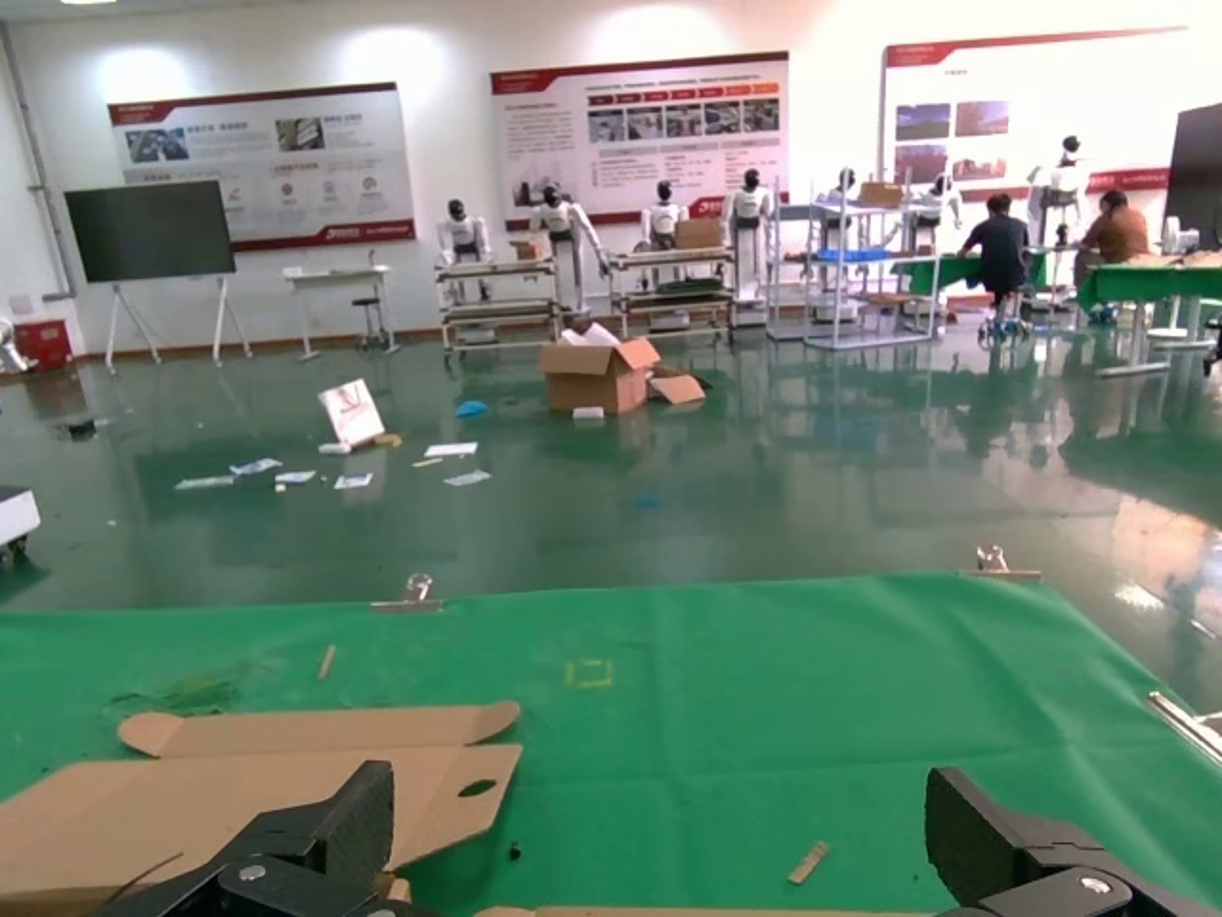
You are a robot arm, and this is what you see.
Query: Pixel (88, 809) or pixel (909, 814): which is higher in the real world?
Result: Of pixel (88, 809) and pixel (909, 814), pixel (88, 809) is higher.
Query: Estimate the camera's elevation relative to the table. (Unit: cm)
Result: The lens's height over the table is 35.6 cm.
